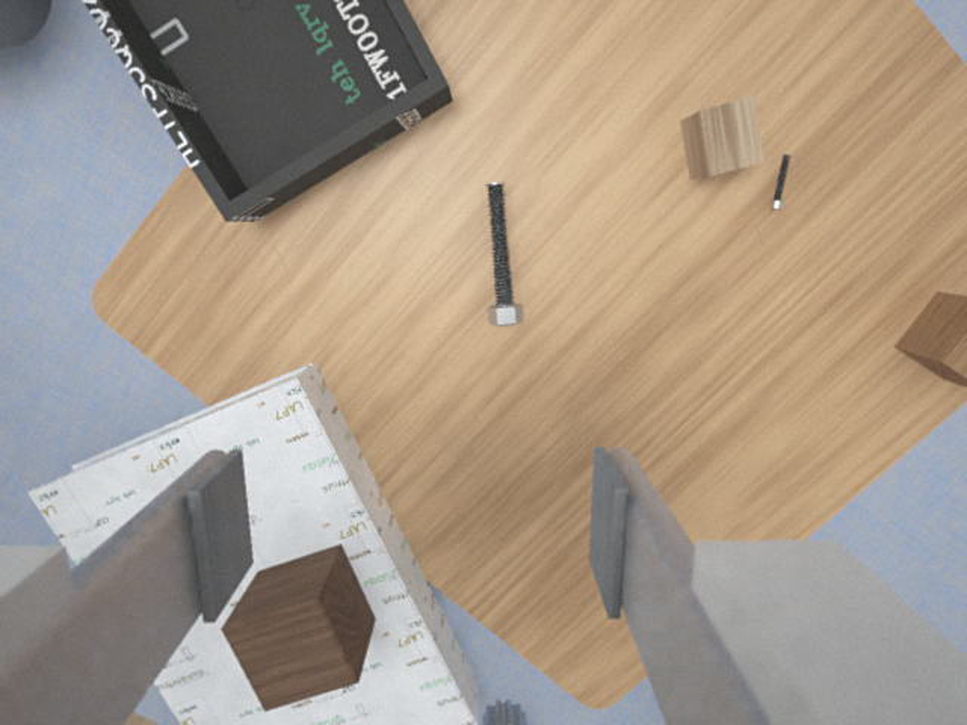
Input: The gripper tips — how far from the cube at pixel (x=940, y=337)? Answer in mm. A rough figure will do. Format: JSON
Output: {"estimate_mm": 300}
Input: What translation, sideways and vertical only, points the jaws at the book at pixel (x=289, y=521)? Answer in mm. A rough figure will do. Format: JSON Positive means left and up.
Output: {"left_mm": 85, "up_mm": -99}
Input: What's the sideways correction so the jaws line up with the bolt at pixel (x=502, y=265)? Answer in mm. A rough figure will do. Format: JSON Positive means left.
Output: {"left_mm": -24}
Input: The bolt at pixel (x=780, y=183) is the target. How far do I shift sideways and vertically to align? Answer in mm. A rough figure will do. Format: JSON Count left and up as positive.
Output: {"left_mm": -160, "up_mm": 68}
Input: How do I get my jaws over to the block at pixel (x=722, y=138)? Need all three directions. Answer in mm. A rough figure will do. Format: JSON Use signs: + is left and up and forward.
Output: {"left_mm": -120, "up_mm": 86, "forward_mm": 180}
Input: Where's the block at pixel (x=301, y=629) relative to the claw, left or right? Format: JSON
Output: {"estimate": "left"}
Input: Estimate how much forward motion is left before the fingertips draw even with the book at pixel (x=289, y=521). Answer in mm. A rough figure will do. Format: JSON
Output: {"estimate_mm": 177}
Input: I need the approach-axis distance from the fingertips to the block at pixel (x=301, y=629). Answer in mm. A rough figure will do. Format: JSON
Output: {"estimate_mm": 130}
